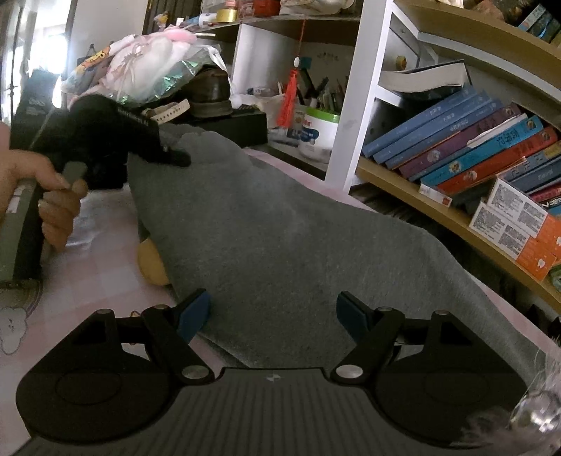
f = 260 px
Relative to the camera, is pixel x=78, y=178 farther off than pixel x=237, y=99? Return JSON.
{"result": false}
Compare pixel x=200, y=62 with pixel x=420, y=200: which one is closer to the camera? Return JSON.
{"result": "pixel x=420, y=200"}
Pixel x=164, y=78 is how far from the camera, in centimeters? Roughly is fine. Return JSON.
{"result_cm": 36}
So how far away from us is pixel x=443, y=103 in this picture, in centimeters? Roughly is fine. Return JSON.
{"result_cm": 30}
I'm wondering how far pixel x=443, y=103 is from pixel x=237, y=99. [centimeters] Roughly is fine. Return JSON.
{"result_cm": 39}
